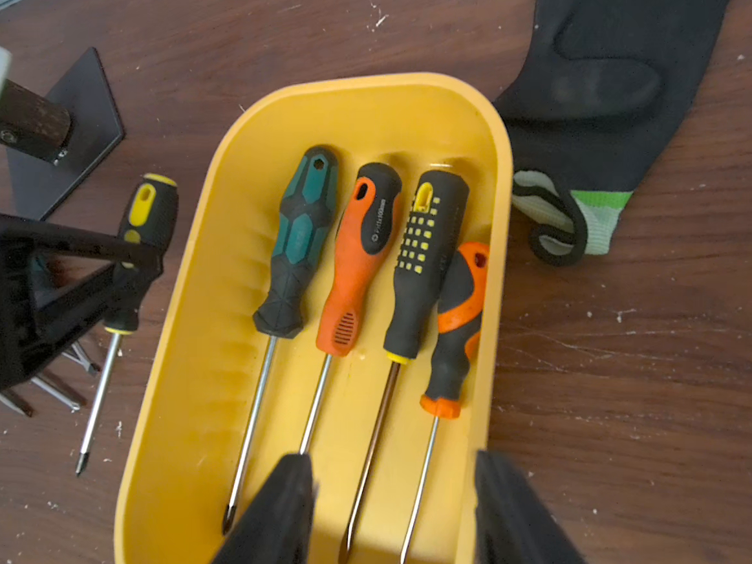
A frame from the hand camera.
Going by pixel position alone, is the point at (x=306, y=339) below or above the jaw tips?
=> above
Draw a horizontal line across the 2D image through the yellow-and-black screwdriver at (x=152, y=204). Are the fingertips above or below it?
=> below
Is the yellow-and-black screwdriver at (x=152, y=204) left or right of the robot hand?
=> left
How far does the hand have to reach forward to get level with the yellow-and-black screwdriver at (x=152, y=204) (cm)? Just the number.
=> 16.5
